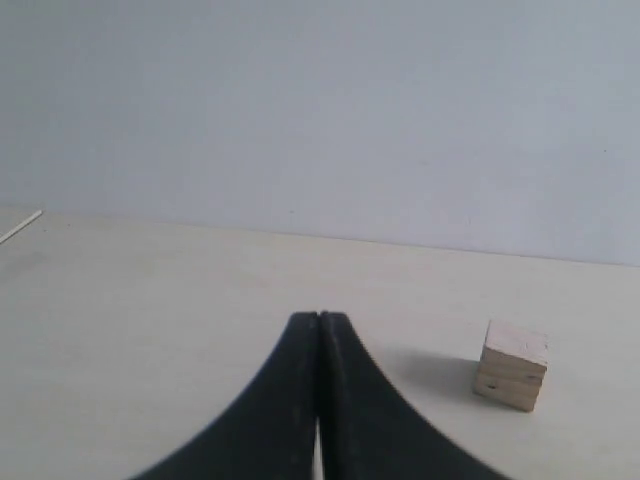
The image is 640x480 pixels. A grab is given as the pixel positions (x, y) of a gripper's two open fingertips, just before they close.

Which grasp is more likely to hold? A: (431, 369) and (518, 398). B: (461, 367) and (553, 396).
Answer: B

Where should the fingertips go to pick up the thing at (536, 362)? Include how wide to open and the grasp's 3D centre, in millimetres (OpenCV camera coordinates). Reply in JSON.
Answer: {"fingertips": [[467, 354], [551, 383]], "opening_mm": 72, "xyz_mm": [170, 135, 444]}

